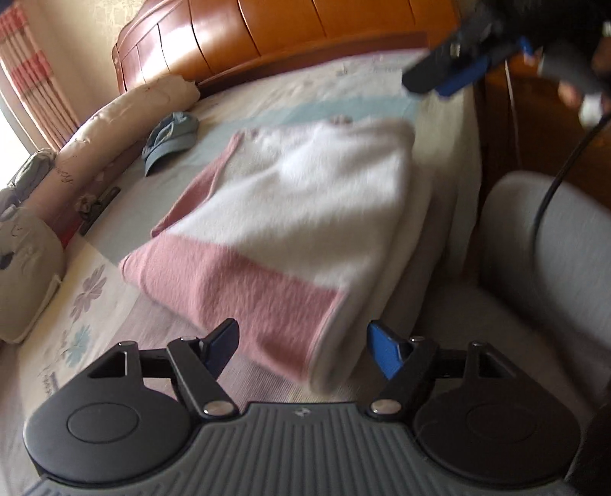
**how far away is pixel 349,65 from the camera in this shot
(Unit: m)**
Its depth is about 0.58 m.

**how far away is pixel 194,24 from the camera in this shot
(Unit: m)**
Its depth is about 0.78 m.

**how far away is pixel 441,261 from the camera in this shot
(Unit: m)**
Its depth is about 0.21 m.

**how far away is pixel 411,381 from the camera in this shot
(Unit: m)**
Its depth is about 0.07 m.

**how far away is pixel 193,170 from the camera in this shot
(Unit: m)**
Its depth is about 0.51 m.

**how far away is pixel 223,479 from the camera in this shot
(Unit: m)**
Its depth is about 0.04 m.

